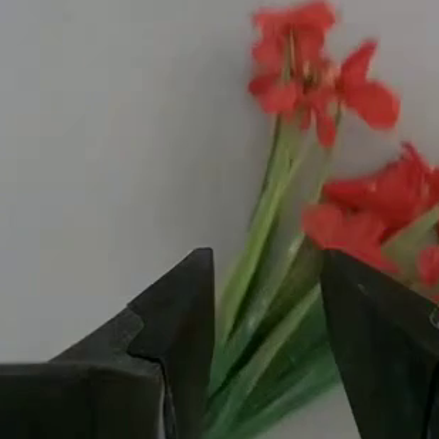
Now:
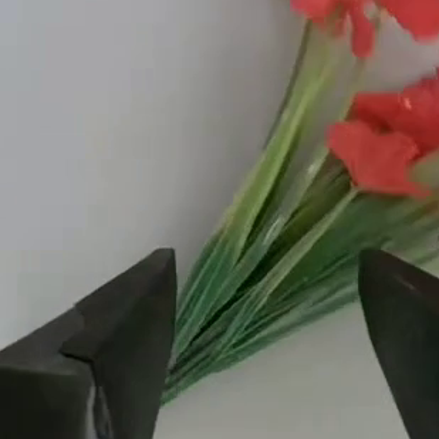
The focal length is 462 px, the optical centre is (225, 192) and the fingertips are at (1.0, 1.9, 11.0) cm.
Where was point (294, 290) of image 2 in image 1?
[284, 371]
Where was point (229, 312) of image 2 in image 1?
[220, 399]
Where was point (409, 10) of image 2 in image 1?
[365, 105]
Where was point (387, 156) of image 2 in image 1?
[359, 235]
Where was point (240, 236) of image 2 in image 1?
[228, 319]
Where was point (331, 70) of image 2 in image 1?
[302, 157]
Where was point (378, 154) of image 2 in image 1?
[351, 233]
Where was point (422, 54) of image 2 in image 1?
[381, 143]
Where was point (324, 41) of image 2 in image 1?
[294, 132]
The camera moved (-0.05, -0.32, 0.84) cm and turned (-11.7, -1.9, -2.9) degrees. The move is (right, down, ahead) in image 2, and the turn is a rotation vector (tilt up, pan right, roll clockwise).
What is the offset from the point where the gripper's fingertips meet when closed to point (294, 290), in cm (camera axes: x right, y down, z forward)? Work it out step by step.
In image 1: (284, 371)
Lens distortion: small, but the parallax is too slight for a reliable depth
Estimated depth ~ 16.1 cm
Right of the camera = (x - centre x) * depth / focal length = (294 - 225) * 16.1 / 462 = 2.4 cm
Down from the camera = (y - centre y) * depth / focal length = (290 - 192) * 16.1 / 462 = 3.4 cm
Offset = (right, down, depth) - fingertips = (2.4, 3.4, 16.1) - (1.0, 1.9, 11.0) = (1.4, 1.5, 5.1) cm
Between the fingers? no
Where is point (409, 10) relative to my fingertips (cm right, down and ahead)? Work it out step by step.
In image 1: (365, 105)
Lens distortion: small, but the parallax is too slight for a reliable depth
Estimated depth ~ 13.9 cm
Right of the camera = (x - centre x) * depth / focal length = (409 - 225) * 13.9 / 462 = 5.5 cm
Down from the camera = (y - centre y) * depth / focal length = (10 - 192) * 13.9 / 462 = -5.5 cm
Offset = (right, down, depth) - fingertips = (5.5, -5.5, 13.9) - (1.0, 1.9, 11.0) = (4.5, -7.4, 2.9) cm
Between the fingers? no
